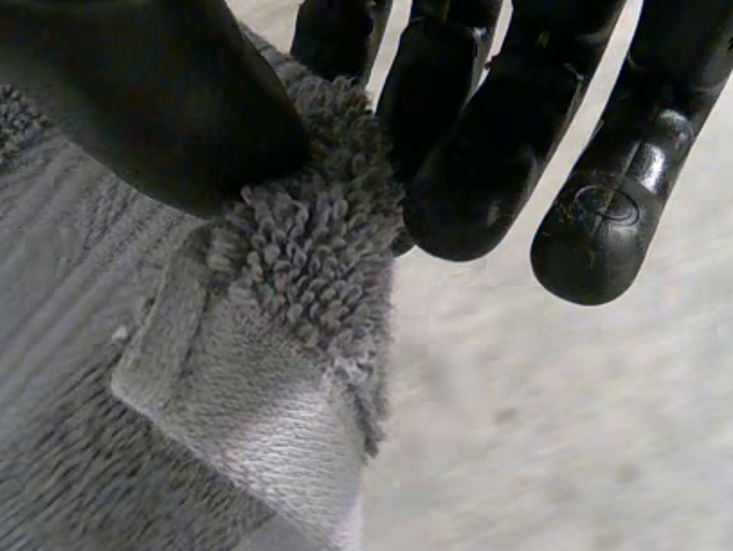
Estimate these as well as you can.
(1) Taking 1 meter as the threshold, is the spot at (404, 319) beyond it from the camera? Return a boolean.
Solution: False
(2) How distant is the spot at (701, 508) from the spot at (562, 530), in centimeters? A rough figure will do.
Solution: About 12 centimeters.
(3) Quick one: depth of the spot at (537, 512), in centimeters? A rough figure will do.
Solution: About 53 centimeters.
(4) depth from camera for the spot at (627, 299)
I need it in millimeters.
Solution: About 581 millimeters.
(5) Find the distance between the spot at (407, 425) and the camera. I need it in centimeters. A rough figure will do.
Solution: About 53 centimeters.
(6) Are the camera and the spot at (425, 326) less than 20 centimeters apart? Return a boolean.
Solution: False
